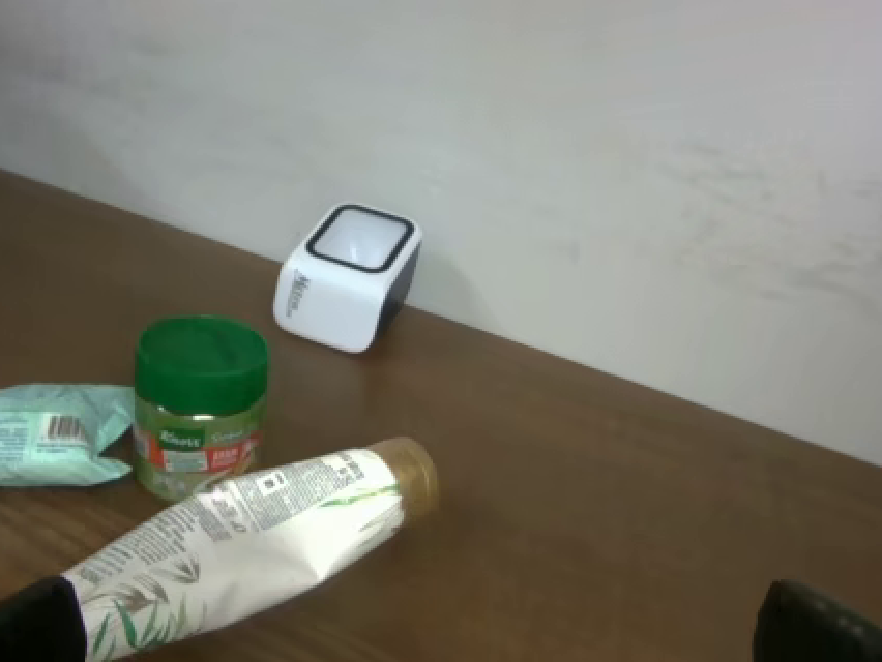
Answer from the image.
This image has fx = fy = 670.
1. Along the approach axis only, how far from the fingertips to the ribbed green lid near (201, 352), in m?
I'd say 0.236 metres.
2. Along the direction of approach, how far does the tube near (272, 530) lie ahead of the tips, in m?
Approximately 0.173 metres.
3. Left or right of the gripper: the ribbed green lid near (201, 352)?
Should be left.
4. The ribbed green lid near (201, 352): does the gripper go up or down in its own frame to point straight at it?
It's down in the gripper's frame.
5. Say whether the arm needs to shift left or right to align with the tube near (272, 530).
The tube near (272, 530)? left.
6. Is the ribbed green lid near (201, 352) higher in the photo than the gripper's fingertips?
Yes.
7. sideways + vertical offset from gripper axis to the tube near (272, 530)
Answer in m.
Move 0.063 metres to the left and 0.121 metres down.
